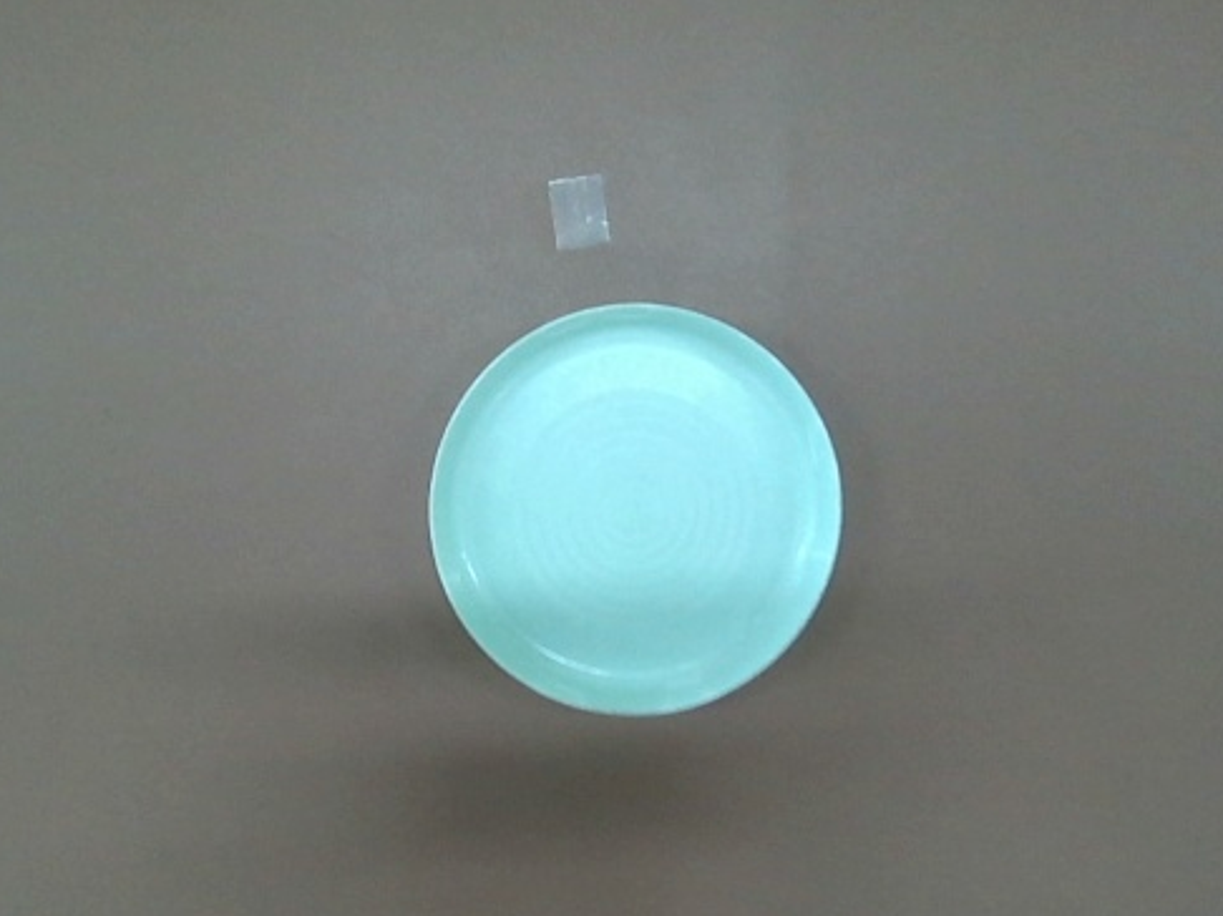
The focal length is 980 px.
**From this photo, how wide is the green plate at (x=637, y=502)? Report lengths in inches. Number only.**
7.3

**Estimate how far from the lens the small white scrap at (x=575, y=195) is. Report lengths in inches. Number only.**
16.8

